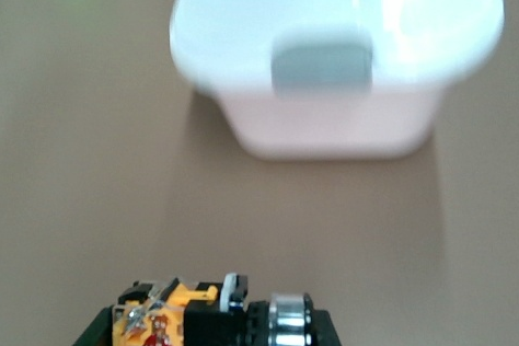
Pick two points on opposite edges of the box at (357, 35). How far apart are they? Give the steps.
Physical span ≈ 22.2 cm
Opposite edges: (169, 35), (500, 35)
Span in pixels = 500 − 169 = 331 px
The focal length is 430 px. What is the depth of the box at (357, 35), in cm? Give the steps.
Depth = focal length × physical span ÷ span in pixels = 430 × 22.2 ÷ 331 = 28.8 cm
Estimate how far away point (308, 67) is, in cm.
27.5
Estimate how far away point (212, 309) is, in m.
0.136
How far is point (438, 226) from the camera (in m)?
0.357
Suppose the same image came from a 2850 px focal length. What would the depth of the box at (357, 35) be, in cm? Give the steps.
Depth = focal length × physical span ÷ span in pixels = 2850 × 22.2 ÷ 331 = 191.1 cm
